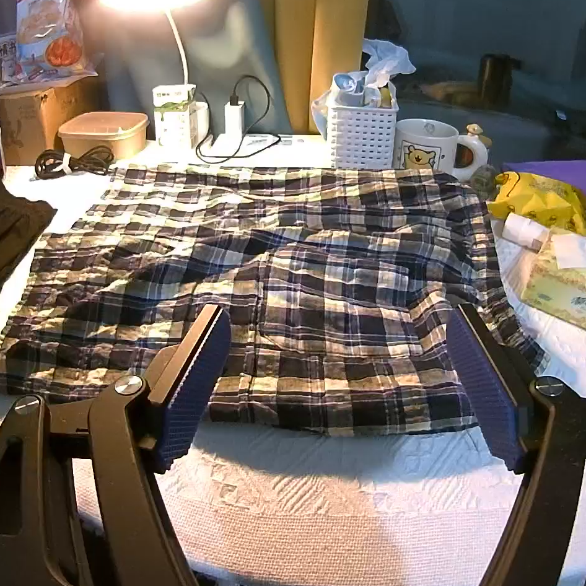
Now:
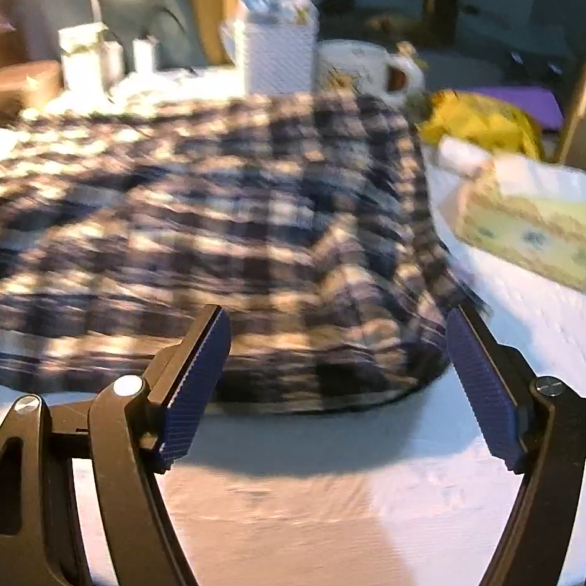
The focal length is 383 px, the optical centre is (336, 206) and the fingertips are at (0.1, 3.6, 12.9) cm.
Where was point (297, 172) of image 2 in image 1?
[393, 244]
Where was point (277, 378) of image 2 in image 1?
[400, 407]
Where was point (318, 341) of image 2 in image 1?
[428, 380]
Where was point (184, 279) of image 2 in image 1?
[314, 332]
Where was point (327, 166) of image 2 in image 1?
[418, 240]
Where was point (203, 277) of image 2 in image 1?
[330, 330]
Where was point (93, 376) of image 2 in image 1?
[245, 409]
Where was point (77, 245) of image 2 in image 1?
[212, 299]
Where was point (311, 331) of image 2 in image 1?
[422, 372]
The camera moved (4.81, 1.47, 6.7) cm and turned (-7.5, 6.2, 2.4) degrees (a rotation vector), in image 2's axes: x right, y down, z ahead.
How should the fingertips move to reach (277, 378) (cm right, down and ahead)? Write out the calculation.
Match in image 1: (400, 407)
Lens distortion: too large to triangulate
Estimated depth ≈ 16.7 cm
Right of the camera ≈ -2.8 cm
Down from the camera ≈ 8.1 cm
From the fingertips = (right, down, depth) - fingertips = (-2.8, 8.1, 16.7) - (0.1, 3.6, 12.9) = (-2.9, 4.5, 3.8) cm
Would closing now pinch that exact spot? no
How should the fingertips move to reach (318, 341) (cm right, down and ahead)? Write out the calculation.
Match in image 1: (428, 380)
Lens distortion: too large to triangulate
Estimated depth ≈ 18.5 cm
Right of the camera ≈ -0.9 cm
Down from the camera ≈ 6.8 cm
From the fingertips = (right, down, depth) - fingertips = (-0.9, 6.8, 18.5) - (0.1, 3.6, 12.9) = (-1.0, 3.2, 5.6) cm
Would closing now pinch that exact spot? no
